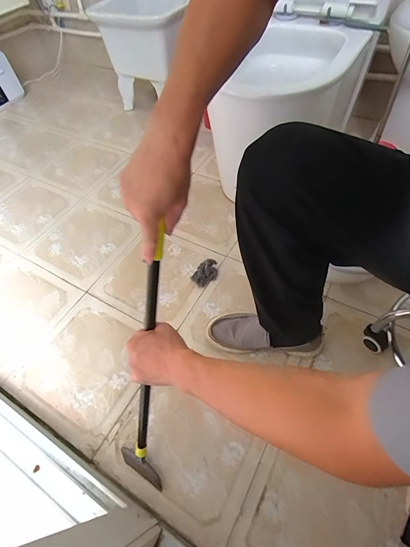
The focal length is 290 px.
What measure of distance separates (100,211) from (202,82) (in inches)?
31.31

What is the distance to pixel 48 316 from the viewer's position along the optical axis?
0.793 metres

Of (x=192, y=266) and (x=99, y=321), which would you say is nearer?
(x=99, y=321)

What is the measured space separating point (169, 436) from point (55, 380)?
309mm

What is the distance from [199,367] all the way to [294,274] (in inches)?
8.41

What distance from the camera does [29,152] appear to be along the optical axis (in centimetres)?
123.6

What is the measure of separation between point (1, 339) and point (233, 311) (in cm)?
61.3

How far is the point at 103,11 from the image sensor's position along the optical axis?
1.121m

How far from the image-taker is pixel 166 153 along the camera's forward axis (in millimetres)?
314

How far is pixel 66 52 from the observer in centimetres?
170.0

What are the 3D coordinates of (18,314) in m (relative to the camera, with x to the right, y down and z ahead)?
(-0.507, 0.111, 0.783)

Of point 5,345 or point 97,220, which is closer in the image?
point 5,345

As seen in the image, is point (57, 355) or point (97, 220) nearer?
point (57, 355)

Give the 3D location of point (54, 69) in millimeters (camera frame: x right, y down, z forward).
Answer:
(-883, -1199, 1701)

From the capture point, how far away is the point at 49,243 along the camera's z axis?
95.6 centimetres

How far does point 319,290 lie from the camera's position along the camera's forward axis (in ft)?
1.703

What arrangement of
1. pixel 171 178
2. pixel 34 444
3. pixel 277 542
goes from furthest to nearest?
1. pixel 34 444
2. pixel 277 542
3. pixel 171 178

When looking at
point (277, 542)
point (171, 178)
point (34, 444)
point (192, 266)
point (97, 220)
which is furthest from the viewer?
point (97, 220)

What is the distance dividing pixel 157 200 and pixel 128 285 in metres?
0.544

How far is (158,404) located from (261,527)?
0.970 feet

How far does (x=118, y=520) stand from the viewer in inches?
19.68

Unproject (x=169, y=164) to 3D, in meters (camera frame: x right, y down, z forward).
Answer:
(-0.039, -0.120, 0.319)

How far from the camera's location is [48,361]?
2.385 ft
